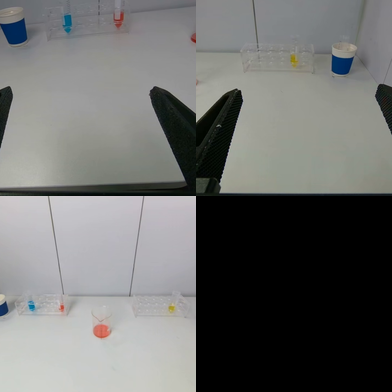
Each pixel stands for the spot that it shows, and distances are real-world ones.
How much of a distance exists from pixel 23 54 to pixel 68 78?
18.5 cm

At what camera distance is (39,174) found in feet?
0.699

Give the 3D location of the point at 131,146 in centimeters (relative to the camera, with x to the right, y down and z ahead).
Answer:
(4.4, 6.5, 24.6)

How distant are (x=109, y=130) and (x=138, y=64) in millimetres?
189

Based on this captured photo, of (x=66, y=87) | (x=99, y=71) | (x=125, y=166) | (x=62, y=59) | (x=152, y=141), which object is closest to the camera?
(x=125, y=166)

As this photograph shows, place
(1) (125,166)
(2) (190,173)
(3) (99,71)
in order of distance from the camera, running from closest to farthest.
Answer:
(2) (190,173)
(1) (125,166)
(3) (99,71)

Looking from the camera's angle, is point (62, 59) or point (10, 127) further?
point (62, 59)

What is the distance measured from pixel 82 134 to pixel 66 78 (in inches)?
5.66

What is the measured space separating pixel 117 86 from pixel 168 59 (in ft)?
0.474

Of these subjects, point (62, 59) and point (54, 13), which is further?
point (54, 13)

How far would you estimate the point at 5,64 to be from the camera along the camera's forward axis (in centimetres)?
41.3

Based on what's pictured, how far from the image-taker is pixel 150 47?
451 millimetres

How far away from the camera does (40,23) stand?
62.7 centimetres

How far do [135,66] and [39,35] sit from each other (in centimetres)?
33.1

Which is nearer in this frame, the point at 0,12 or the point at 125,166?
the point at 125,166

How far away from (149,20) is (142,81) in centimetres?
33.1

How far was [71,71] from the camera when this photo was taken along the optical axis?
1.243 feet

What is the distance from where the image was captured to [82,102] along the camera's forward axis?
30.9 centimetres

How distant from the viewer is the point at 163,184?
0.211m

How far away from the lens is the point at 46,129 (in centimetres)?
26.4

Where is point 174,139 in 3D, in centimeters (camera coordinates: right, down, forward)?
(3.9, 2.2, 10.1)

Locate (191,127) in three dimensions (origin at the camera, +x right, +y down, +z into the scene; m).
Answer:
(0.043, 0.014, 0.090)

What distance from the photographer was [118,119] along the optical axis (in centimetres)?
28.1
